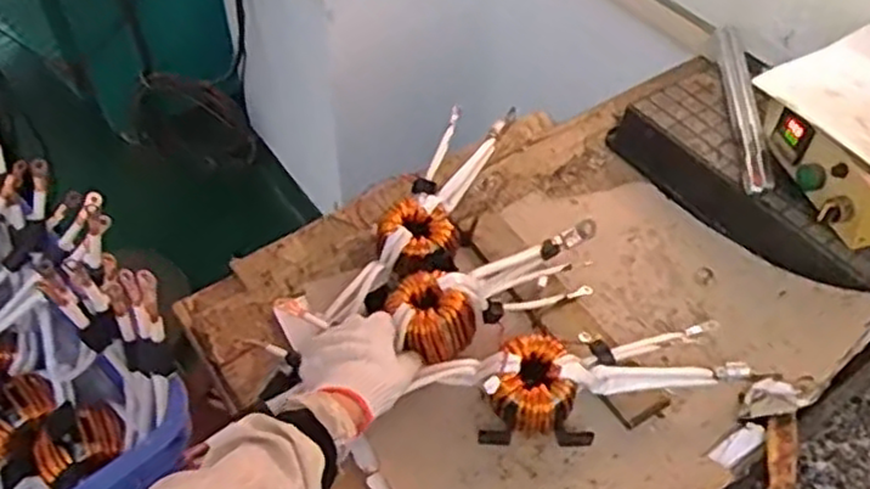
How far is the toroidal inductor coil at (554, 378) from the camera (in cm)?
69.6
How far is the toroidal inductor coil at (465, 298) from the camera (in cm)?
77.0
